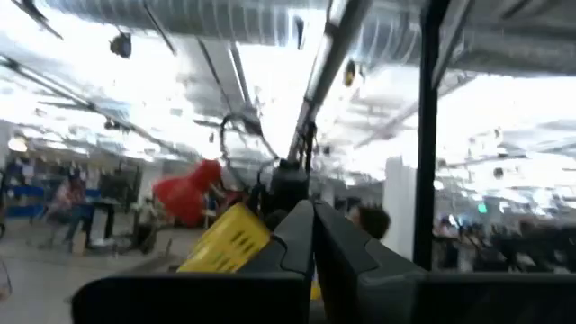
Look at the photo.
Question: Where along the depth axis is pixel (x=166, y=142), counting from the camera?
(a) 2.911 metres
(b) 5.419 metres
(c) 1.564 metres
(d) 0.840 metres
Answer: (b)

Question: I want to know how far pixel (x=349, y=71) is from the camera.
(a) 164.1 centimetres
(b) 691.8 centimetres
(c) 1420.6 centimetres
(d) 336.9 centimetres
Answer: (d)

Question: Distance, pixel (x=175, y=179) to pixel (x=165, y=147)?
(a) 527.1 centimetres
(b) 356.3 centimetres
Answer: (a)

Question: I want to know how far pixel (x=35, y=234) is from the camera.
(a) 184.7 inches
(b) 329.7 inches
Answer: (a)

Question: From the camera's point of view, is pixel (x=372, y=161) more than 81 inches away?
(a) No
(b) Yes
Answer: (b)

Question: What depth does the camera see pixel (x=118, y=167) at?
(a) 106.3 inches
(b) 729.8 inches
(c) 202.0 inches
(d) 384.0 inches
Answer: (c)

